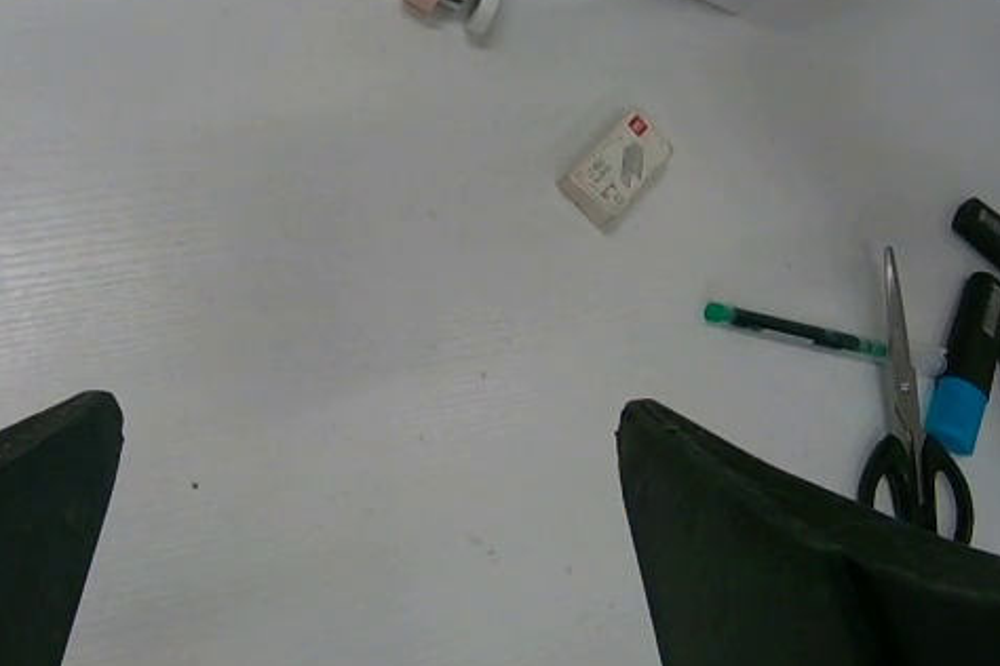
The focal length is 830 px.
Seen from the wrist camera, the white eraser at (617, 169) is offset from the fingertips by 11 centimeters to the right.
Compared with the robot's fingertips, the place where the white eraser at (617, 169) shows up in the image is higher.
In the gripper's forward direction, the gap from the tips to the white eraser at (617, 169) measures 21 centimeters.
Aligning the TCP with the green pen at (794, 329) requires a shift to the right.
